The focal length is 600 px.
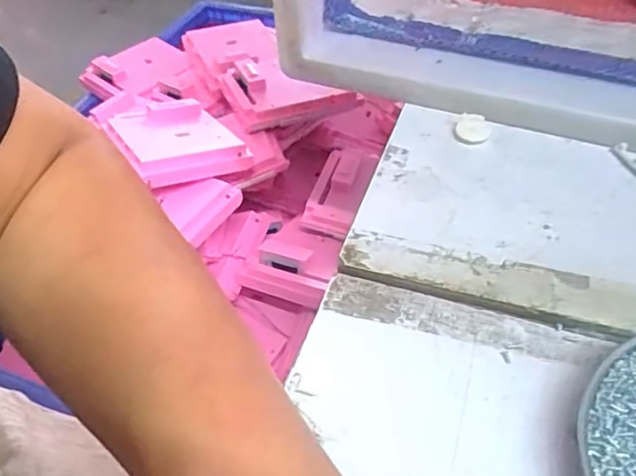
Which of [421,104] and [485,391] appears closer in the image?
[485,391]

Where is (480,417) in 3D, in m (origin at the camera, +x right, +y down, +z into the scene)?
(0.075, 0.083, 0.274)

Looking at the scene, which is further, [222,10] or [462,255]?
[222,10]

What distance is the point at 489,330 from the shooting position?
0.309 m

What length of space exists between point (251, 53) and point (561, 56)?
514 mm

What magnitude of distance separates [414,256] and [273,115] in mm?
443

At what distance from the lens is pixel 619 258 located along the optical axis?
322mm

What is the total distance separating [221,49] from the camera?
886mm

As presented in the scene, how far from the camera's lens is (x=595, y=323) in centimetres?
30.0

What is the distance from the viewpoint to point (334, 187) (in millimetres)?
713

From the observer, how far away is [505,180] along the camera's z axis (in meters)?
0.373

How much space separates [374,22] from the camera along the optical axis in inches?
18.83

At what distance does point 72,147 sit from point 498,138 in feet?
0.897

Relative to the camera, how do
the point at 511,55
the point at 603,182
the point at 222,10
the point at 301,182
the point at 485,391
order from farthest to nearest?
the point at 222,10
the point at 301,182
the point at 511,55
the point at 603,182
the point at 485,391

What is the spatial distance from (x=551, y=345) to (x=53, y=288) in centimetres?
23.3

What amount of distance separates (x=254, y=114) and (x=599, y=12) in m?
0.392

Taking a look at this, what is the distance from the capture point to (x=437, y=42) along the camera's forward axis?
45.4 cm

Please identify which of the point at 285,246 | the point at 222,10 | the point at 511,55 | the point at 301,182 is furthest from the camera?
the point at 222,10

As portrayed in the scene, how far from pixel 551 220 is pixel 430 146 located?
98 millimetres

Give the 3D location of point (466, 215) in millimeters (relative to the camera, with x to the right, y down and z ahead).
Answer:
(89, -14, 355)

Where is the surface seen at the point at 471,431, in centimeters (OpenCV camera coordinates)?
(7.0, 8.8, 27.1)

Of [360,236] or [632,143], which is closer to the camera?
[360,236]

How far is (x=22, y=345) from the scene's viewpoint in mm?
237
